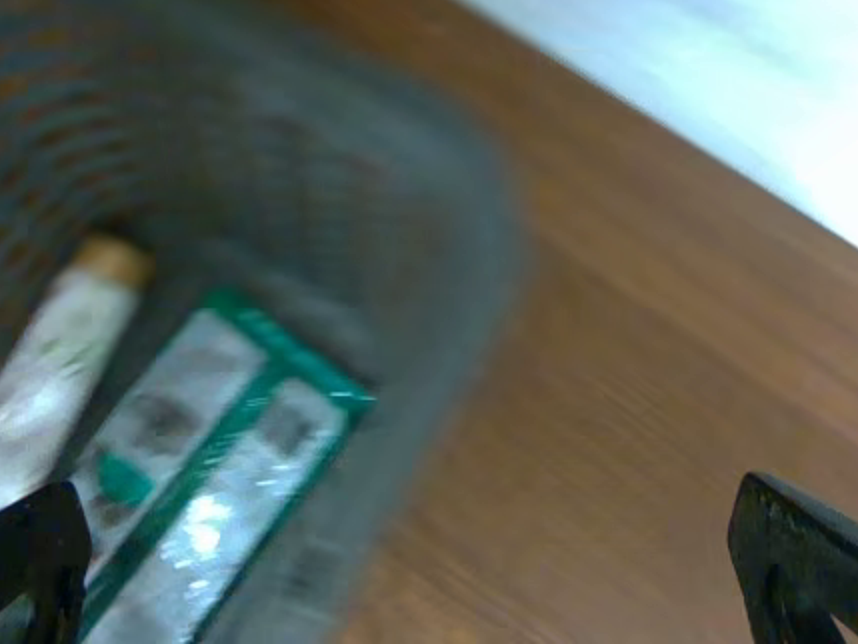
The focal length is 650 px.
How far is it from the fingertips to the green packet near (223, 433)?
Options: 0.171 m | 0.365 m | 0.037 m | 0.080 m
0.365 m

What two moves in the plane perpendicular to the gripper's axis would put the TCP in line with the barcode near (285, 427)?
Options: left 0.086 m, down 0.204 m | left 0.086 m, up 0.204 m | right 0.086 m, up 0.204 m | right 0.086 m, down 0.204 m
left 0.086 m, down 0.204 m

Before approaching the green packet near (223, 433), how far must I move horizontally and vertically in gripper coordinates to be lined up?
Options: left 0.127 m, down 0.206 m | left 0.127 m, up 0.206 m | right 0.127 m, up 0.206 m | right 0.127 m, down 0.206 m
left 0.127 m, down 0.206 m

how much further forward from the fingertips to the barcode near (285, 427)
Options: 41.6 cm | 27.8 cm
27.8 cm

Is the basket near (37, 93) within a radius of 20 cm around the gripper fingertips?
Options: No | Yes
No

